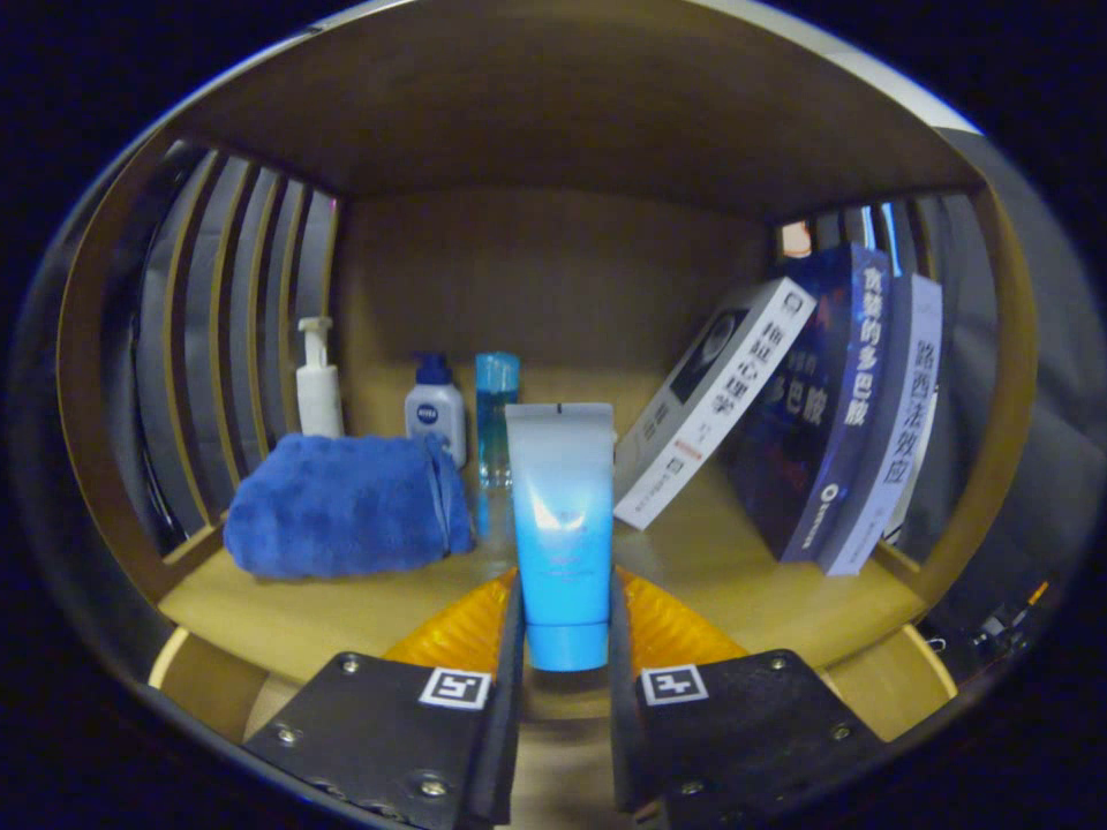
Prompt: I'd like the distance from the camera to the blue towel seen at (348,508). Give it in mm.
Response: 190 millimeters

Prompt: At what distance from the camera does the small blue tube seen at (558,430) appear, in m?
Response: 0.124 meters

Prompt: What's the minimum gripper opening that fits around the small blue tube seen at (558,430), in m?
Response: 0.032 meters

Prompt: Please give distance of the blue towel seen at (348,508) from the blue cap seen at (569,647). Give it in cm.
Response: 15.4 centimeters

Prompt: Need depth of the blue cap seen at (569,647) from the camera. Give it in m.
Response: 0.113 meters

